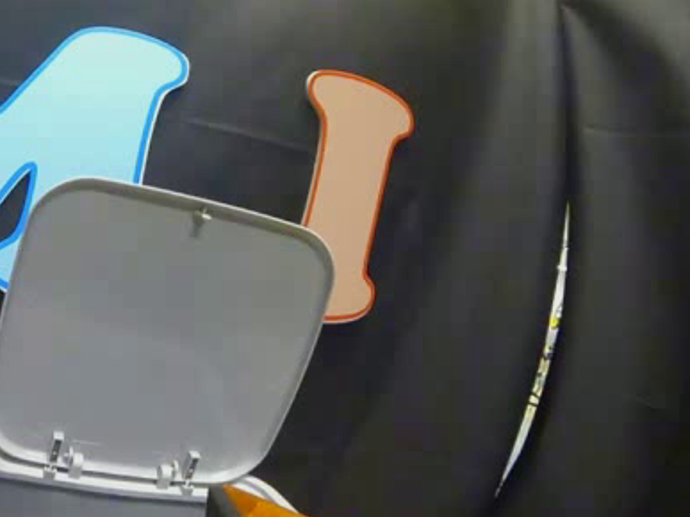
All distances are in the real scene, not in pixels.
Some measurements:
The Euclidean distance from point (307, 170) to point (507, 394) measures 17.6 inches.
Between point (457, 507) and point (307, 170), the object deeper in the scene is point (457, 507).
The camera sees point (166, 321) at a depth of 12.2 inches.
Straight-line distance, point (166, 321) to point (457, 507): 24.6 inches.
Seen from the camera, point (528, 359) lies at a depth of 30.3 inches.
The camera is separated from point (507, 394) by 29.9 inches.
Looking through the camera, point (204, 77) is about 20.7 inches away.
